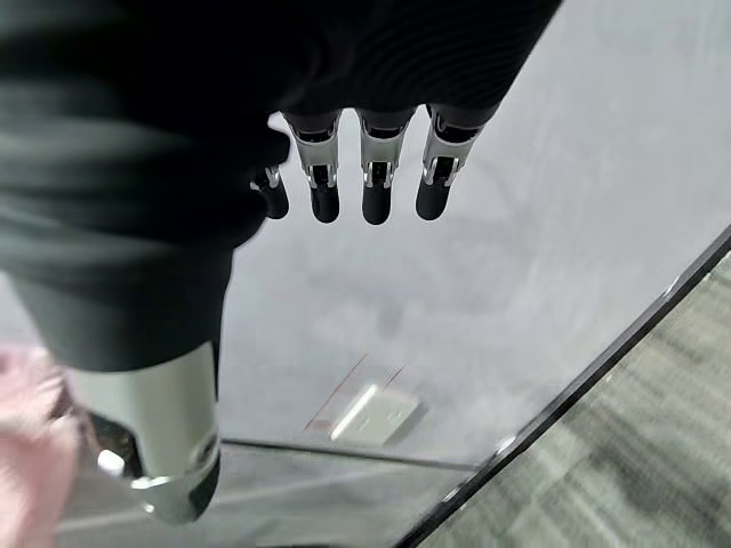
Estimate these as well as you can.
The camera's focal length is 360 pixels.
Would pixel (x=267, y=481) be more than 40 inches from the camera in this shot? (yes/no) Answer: no
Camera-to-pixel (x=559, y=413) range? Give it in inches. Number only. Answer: 25
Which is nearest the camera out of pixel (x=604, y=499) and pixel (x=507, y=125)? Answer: pixel (x=507, y=125)
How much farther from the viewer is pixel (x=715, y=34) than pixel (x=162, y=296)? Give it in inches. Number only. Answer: 11
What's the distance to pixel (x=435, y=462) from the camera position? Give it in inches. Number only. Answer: 24
